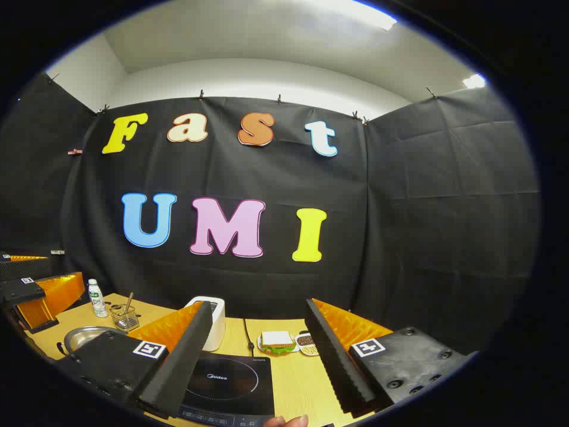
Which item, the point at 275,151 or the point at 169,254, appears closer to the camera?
the point at 169,254

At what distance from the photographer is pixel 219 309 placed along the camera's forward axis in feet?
1.810

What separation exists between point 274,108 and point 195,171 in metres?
0.770

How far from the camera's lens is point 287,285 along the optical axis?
0.952 metres

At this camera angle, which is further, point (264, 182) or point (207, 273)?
point (264, 182)

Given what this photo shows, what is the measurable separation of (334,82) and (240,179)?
1.604m

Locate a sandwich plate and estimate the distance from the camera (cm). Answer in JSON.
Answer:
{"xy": [276, 342], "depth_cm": 50.4}

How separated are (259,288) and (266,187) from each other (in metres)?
0.616

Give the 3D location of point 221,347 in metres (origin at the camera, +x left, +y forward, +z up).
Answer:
(0.197, 0.481, -0.529)

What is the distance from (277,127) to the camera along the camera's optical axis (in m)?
1.154

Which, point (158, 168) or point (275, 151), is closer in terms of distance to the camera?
point (158, 168)

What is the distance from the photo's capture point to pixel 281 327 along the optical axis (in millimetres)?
685

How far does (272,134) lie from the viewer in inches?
44.56

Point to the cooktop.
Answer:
[233, 376]

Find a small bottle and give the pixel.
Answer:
(97, 298)

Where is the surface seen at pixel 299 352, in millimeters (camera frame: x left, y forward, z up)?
(-72, 487, -530)

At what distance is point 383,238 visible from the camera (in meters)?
1.005

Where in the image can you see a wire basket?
(124, 317)

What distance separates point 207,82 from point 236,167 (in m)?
1.001

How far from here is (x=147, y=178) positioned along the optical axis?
85.7 cm

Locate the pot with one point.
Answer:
(82,338)

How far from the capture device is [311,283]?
0.983 meters
